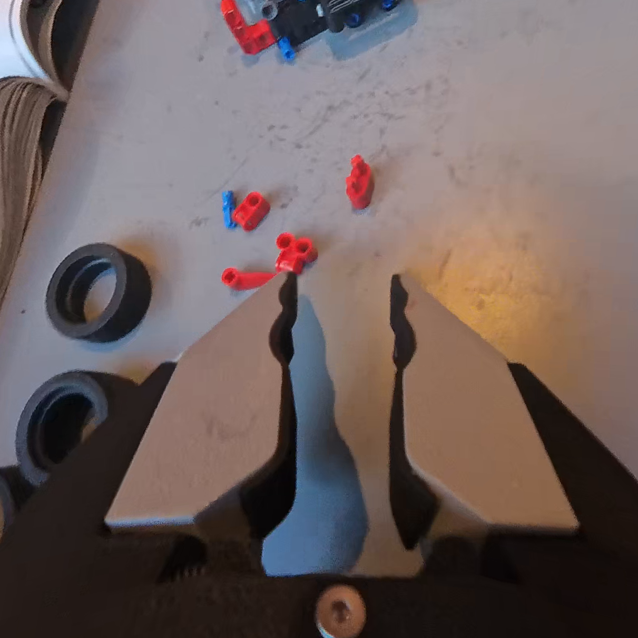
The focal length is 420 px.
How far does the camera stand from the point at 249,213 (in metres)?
0.177

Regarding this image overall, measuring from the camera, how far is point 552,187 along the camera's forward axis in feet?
0.470

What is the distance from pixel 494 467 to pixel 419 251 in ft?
0.324

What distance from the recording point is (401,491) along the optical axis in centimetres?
7.3

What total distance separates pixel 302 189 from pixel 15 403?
6.26 inches

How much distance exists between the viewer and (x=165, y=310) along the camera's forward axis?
18.6cm

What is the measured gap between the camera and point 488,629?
48 millimetres

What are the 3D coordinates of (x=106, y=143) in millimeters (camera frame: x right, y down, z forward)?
(-108, -91, 225)

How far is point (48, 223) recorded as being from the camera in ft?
0.735

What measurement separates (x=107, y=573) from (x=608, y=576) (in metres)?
0.067

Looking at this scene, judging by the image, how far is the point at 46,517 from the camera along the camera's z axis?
2.63 inches

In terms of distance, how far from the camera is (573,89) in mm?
149

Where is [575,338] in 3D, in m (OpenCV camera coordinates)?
(0.082, 0.006, 0.129)

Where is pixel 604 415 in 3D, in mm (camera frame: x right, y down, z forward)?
(86, 29, 122)

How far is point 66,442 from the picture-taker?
0.575 feet
